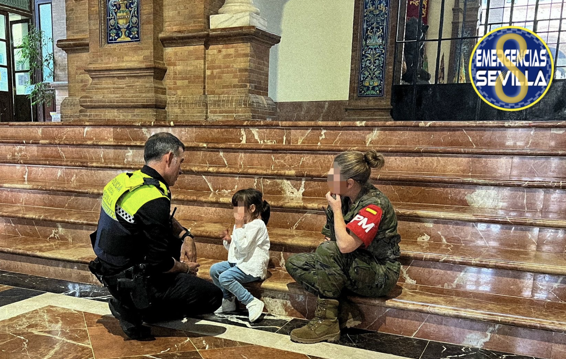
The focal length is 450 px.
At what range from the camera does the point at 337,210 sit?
2.74 m

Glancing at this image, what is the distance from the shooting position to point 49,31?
12172mm

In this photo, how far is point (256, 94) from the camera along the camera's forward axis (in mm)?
6405

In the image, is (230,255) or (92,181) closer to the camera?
(230,255)

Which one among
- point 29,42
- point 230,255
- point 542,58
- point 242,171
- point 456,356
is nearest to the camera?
point 456,356

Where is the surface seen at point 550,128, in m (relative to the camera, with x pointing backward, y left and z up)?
(-4.08, -2.43, 0.46)

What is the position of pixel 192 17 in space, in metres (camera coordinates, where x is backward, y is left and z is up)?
(-6.33, 1.27, 2.28)

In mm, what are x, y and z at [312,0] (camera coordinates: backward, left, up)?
(-8197, -533, 3261)

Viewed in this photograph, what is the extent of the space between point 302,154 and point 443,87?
4.49m

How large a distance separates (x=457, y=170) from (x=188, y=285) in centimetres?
259

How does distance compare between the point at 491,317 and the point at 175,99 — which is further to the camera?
the point at 175,99

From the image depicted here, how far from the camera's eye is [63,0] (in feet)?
35.2

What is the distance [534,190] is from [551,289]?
37.1 inches

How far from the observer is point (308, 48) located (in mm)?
8286

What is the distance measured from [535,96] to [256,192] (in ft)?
21.0

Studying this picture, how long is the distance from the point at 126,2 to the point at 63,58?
4.87 meters

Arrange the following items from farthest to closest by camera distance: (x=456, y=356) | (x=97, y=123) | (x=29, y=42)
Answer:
1. (x=29, y=42)
2. (x=97, y=123)
3. (x=456, y=356)

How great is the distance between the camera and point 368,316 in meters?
2.93

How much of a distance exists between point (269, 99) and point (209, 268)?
11.9 feet

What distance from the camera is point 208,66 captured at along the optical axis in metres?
6.41

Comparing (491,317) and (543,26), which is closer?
(491,317)

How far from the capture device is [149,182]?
2670 millimetres

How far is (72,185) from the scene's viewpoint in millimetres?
4982
